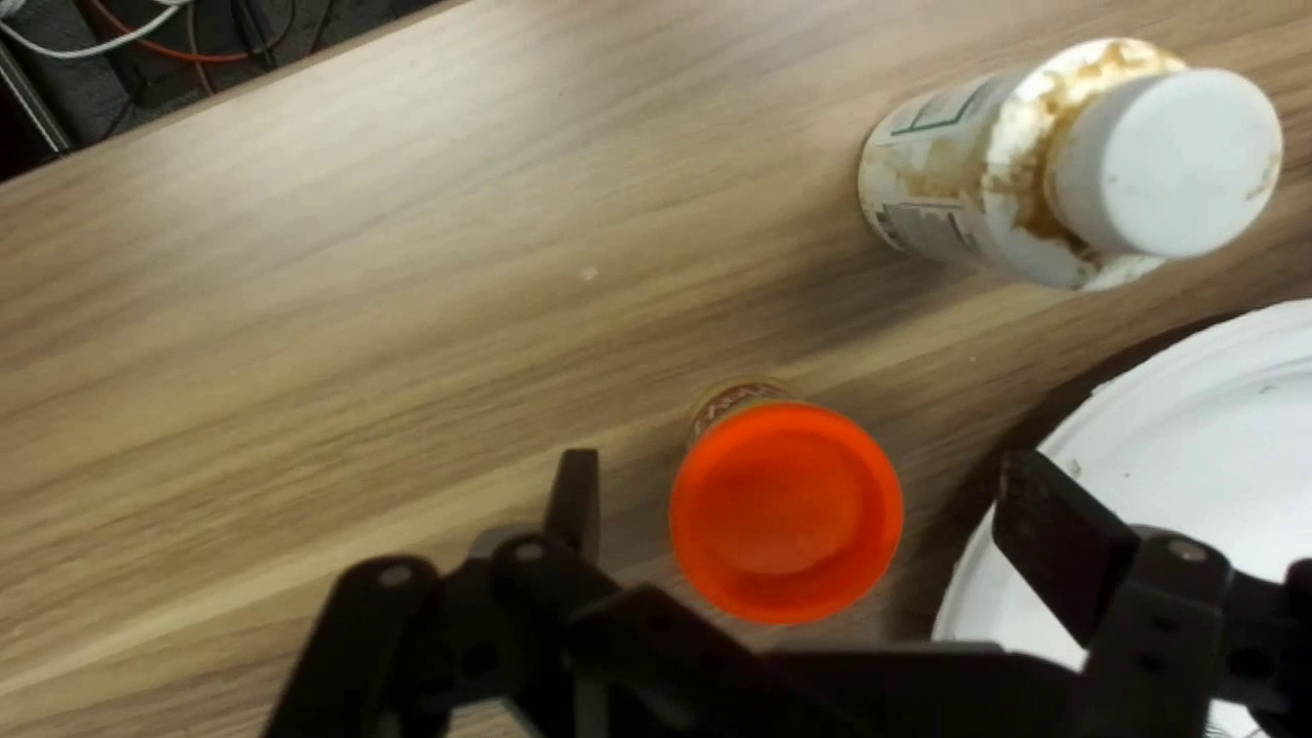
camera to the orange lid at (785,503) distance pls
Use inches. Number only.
6.5
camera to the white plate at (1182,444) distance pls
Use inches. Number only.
8.6
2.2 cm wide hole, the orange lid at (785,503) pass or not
No.
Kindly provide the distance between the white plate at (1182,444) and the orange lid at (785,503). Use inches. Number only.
5.4
